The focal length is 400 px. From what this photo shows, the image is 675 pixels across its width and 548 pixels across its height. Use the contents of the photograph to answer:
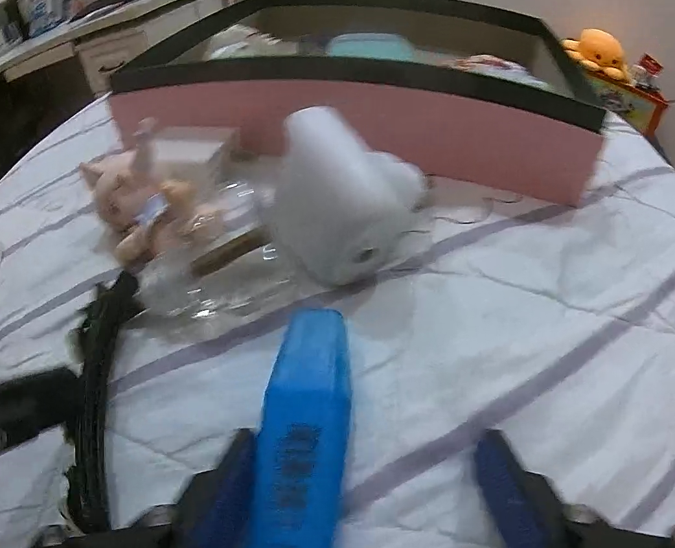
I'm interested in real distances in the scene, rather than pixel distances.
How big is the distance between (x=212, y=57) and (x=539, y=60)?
259mm

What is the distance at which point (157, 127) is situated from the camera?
8.49 inches

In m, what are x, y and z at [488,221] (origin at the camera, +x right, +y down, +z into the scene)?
(0.067, -0.025, 0.171)

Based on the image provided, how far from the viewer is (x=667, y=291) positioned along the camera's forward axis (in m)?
0.14

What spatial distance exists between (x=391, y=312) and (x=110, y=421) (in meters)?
0.11

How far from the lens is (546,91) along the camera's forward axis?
5.86 inches

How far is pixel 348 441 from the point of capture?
0.11 meters

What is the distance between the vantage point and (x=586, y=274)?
0.15 metres

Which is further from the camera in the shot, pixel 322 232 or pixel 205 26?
pixel 205 26

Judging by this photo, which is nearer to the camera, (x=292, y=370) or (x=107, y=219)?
(x=292, y=370)

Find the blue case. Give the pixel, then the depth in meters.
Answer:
(304, 464), 0.091 meters

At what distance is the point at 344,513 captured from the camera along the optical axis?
0.314 ft

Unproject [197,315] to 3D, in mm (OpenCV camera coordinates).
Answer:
(-51, 14, 139)

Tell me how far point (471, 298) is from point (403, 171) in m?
0.06

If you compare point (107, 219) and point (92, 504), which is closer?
point (92, 504)

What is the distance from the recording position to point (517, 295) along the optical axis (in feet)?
0.47

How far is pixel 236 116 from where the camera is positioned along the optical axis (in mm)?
201

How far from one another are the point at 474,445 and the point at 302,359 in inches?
2.26
